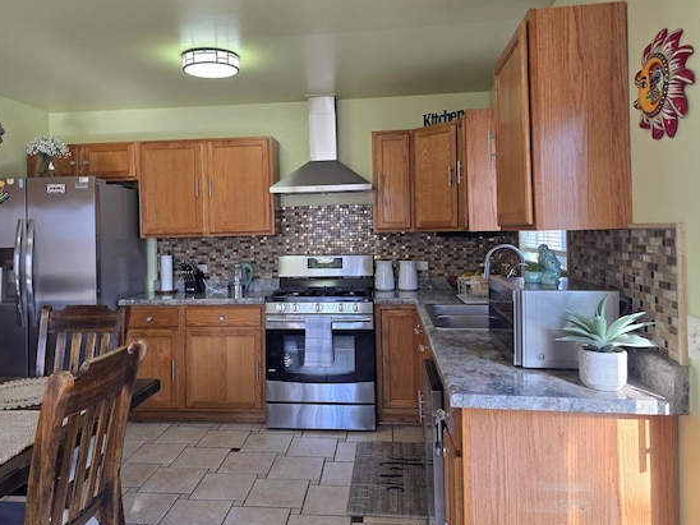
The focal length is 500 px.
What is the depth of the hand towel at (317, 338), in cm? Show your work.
Endpoints: (319, 316), (318, 368)
True span ≈ 37.1 cm
Apparent span = sqrt((319 - 318)^2 + (368 - 316)^2) = 52 px
Distance from the camera = focal length * true span / apparent span = 500 * 37.1 / 52 = 356.7 cm
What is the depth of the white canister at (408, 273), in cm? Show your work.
Endpoints: (408, 259), (408, 291)
True span ≈ 25.2 cm
Apparent span = 291 - 259 = 32 px
Distance from the camera = focal length * true span / apparent span = 500 * 25.2 / 32 = 393.8 cm
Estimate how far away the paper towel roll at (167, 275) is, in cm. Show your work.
Endpoints: (166, 254), (167, 292)
True span ≈ 31.7 cm
Apparent span = sqrt((167 - 166)^2 + (292 - 254)^2) = 38 px
Distance from the camera = focal length * true span / apparent span = 500 * 31.7 / 38 = 417.1 cm
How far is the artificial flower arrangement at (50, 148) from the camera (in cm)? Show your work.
Endpoints: (26, 149), (69, 149)
True span ≈ 33.0 cm
Apparent span = 69 - 26 = 43 px
Distance from the camera = focal length * true span / apparent span = 500 * 33.0 / 43 = 383.7 cm
